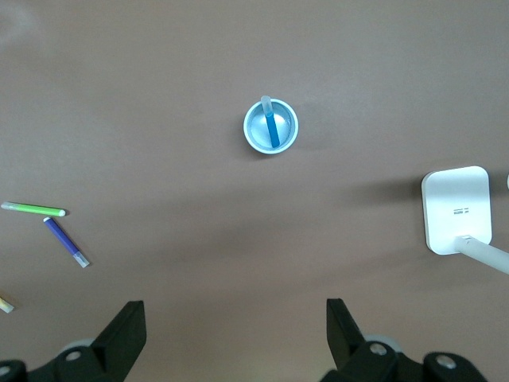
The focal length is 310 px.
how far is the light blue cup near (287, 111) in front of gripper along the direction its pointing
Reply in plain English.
The remaining forward travel before the fingers are even with the light blue cup near (287, 111) is 38.7 cm.
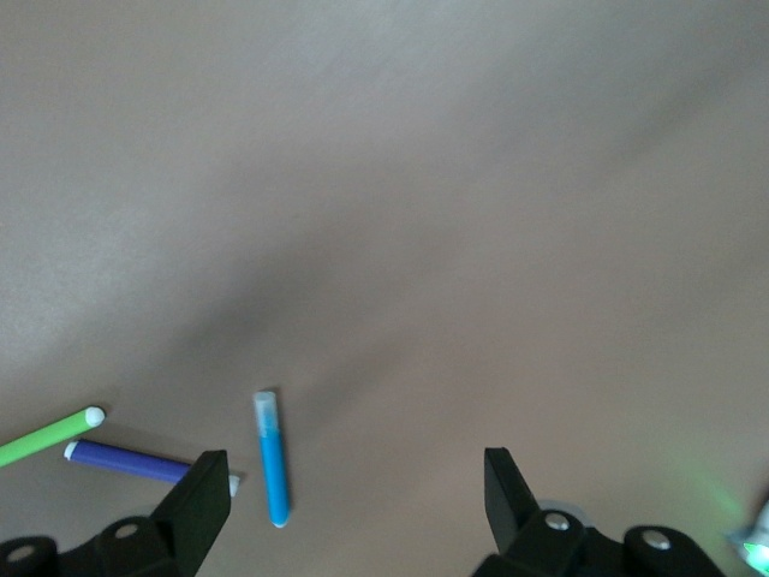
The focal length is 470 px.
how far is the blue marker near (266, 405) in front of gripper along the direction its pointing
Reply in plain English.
The remaining forward travel before the fingers are even with the blue marker near (266, 405) is 19.2 cm.
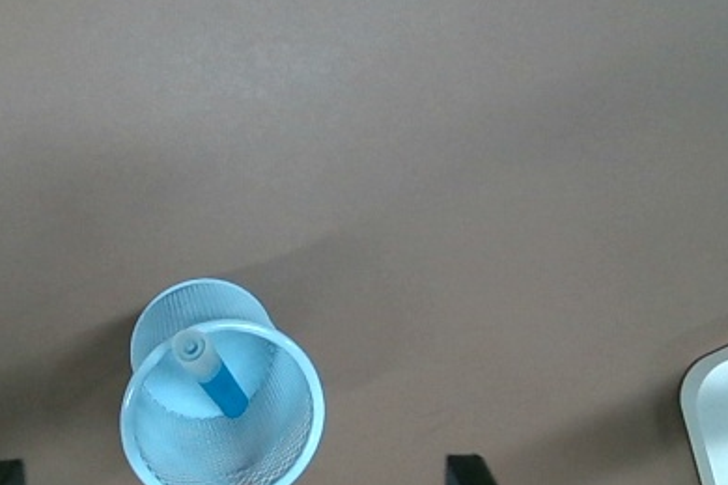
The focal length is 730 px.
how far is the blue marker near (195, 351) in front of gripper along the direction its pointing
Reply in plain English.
The remaining forward travel before the fingers are even with the blue marker near (195, 351) is 13.1 cm.
